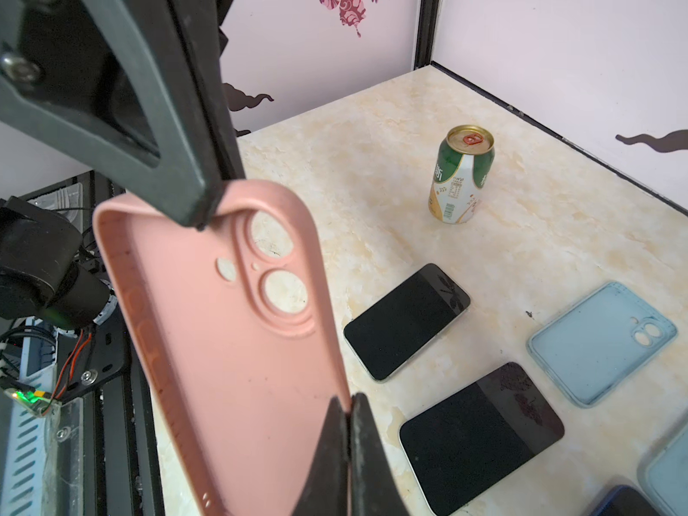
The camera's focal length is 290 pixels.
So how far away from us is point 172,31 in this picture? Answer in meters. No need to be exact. 0.07 meters
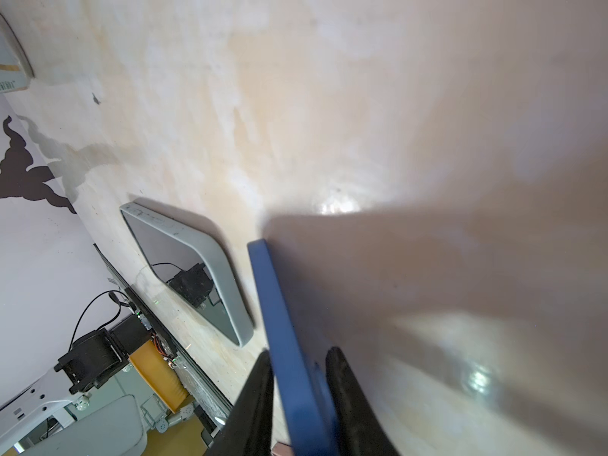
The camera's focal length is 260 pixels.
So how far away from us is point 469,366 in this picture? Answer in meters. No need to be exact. 0.07 meters
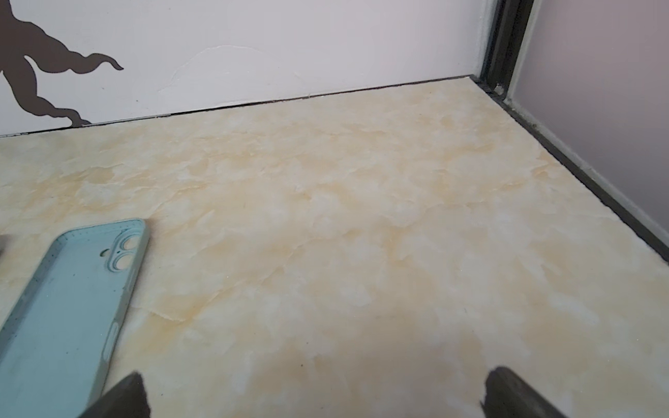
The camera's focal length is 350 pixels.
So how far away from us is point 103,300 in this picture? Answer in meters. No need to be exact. 0.23 meters
